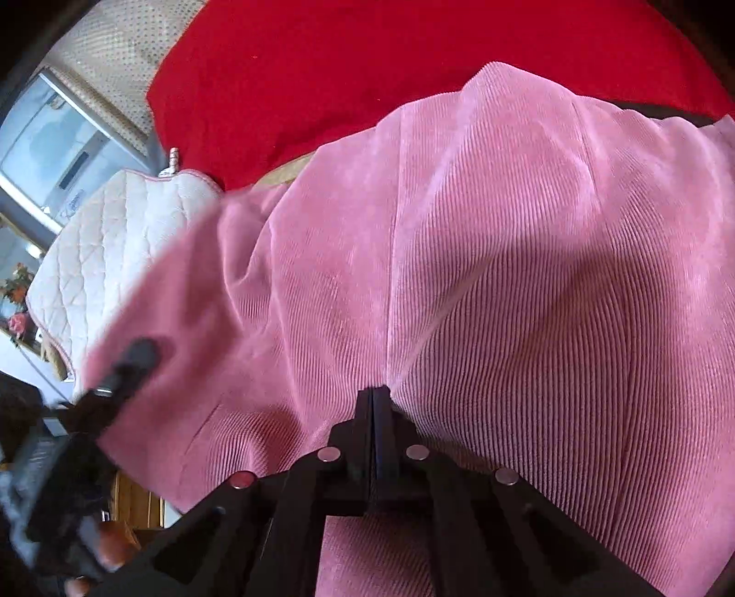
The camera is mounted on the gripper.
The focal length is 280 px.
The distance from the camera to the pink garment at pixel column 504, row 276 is 0.092 m.
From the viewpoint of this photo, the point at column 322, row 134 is 0.308 m away.
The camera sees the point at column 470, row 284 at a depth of 0.098 m.
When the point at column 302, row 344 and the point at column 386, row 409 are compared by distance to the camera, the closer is the point at column 386, row 409.
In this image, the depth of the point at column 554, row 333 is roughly 0.080 m.
